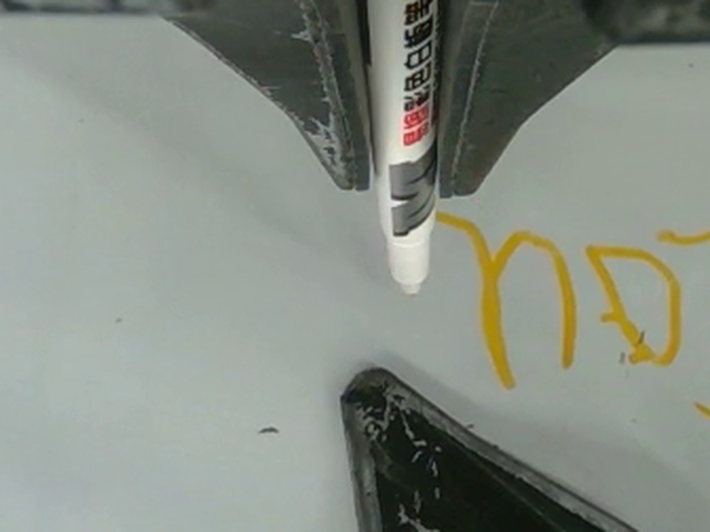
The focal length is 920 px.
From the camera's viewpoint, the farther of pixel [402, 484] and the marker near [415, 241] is pixel [402, 484].
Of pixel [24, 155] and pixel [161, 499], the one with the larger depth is pixel [24, 155].
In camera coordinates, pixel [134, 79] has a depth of 9.7 inches.
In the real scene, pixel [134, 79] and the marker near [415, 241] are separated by 4.7 inches, point to point.
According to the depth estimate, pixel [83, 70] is 9.7 inches from the camera.
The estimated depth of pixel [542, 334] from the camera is 8.6 inches.
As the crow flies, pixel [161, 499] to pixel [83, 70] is 4.6 inches.
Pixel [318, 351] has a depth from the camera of 8.4 inches.
